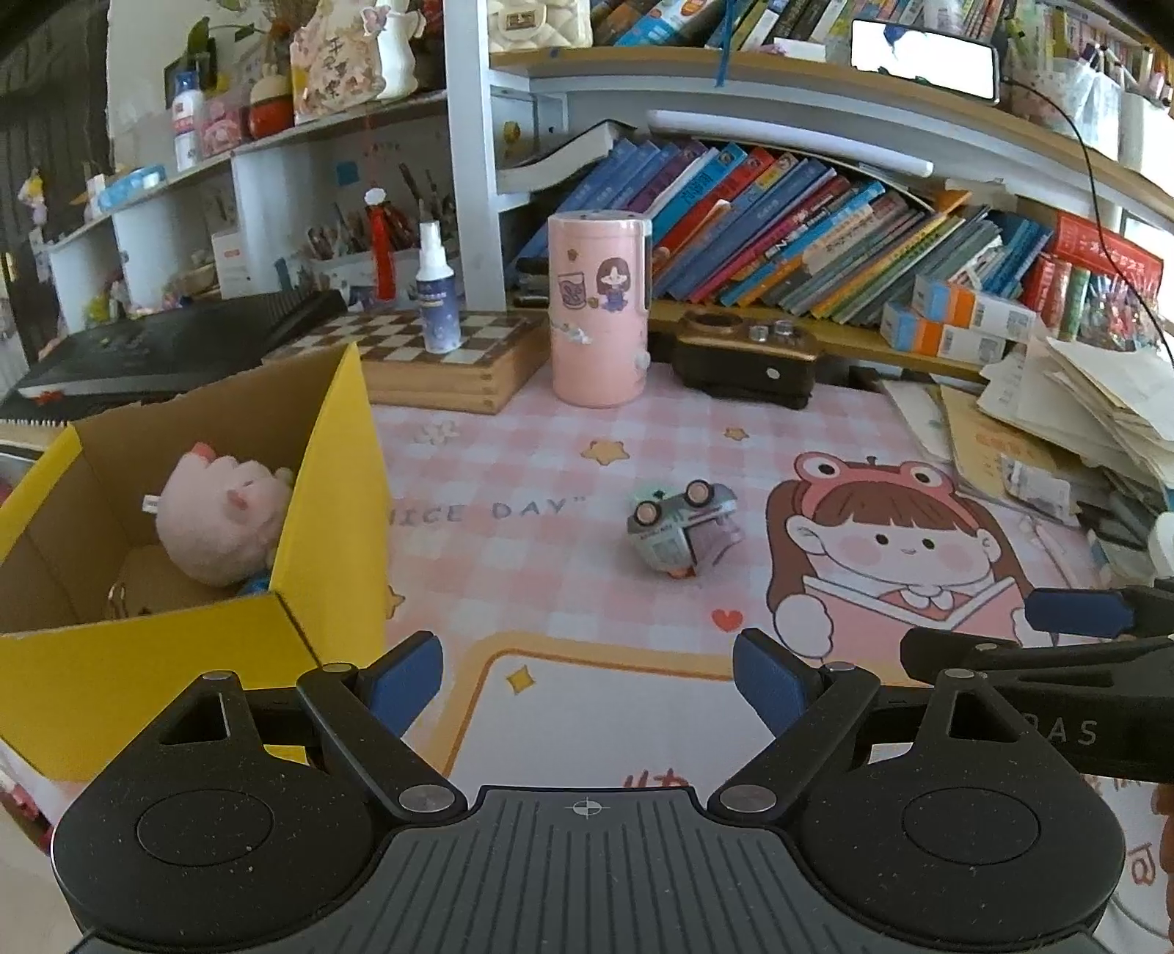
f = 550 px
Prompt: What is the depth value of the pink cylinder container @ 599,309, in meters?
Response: Roughly 0.412 m.

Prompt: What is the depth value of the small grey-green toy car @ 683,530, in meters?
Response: Roughly 0.281 m.

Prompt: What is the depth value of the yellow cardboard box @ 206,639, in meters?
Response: Roughly 0.136 m.

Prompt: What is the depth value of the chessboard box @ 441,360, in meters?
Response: Roughly 0.445 m.

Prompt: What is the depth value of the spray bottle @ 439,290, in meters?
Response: Roughly 0.422 m.

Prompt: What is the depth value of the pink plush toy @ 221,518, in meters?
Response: Roughly 0.243 m.

